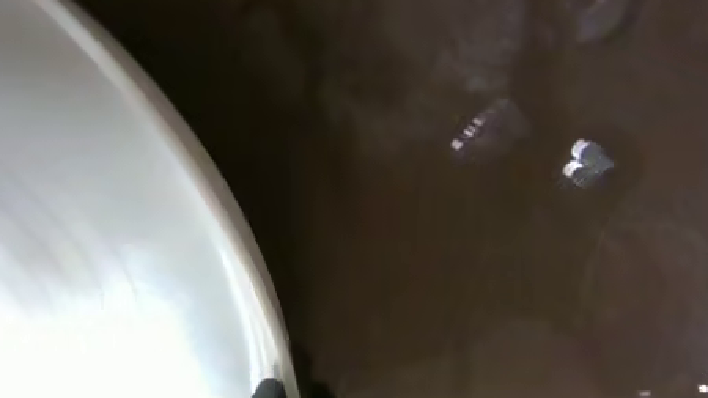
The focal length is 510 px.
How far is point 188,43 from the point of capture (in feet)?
0.27

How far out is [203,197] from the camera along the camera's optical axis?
0.292 feet

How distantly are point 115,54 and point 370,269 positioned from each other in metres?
0.06

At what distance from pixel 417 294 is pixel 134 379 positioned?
62mm

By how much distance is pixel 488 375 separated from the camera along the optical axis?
9.7cm

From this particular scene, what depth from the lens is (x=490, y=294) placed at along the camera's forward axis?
9.1 cm

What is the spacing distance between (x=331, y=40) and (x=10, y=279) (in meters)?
0.08

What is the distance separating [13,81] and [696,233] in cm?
11.4

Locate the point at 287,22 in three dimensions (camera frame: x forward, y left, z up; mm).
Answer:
(78, 10, 27)

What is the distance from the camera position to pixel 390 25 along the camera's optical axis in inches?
3.01

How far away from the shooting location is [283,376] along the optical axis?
0.08 meters

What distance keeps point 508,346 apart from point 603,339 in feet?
0.05

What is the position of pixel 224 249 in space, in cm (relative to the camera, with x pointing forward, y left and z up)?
(9.2, 2.4, -0.9)

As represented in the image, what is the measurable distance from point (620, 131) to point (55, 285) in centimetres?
10.4

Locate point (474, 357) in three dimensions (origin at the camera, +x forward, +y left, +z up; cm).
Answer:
(9.6, -2.2, -2.9)

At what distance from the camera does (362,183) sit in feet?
0.28

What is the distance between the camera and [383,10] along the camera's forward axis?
2.98 inches

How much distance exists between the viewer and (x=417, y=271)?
91mm

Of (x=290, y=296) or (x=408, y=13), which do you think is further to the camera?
(x=290, y=296)
